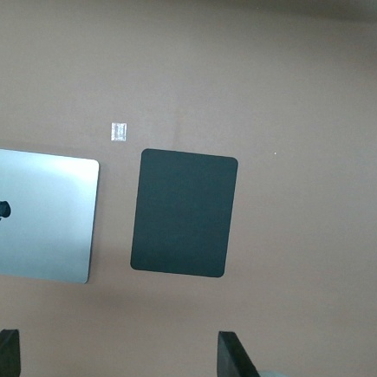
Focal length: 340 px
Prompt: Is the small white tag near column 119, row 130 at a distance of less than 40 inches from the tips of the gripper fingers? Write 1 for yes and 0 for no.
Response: 1

